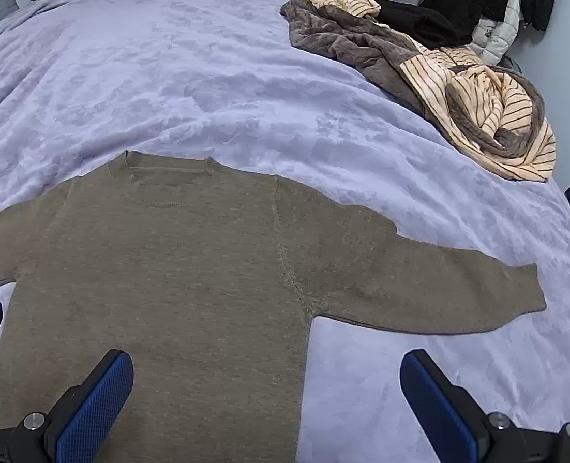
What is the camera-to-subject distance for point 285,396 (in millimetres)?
295

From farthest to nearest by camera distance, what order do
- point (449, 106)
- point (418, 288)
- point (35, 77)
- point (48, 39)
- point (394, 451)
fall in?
point (48, 39)
point (35, 77)
point (449, 106)
point (418, 288)
point (394, 451)

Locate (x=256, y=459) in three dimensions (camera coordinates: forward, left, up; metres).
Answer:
(0.253, 0.025, -0.223)

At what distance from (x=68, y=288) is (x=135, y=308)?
105 millimetres

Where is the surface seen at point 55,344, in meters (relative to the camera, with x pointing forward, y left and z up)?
(0.290, 0.276, -0.130)

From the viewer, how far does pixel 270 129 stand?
1.573 ft

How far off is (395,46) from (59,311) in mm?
770

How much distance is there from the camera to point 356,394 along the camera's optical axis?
0.306 meters

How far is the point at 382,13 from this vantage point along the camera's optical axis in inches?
29.37

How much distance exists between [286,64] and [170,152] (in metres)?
0.337

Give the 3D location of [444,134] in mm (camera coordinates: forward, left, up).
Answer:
(530, -302, 189)

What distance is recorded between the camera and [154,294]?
1.126ft

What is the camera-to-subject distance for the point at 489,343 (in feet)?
1.138

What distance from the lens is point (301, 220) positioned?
41.0 cm

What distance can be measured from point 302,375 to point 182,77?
57.2cm

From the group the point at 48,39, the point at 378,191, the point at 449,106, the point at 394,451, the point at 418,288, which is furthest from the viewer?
the point at 48,39

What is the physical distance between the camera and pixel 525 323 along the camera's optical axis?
0.359 metres

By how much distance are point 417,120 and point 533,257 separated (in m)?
0.318

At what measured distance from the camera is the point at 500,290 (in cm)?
37.9

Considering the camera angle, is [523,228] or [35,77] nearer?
[523,228]

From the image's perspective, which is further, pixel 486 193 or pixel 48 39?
pixel 48 39

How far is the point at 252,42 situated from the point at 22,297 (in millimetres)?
702

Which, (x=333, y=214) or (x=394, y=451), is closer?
(x=394, y=451)
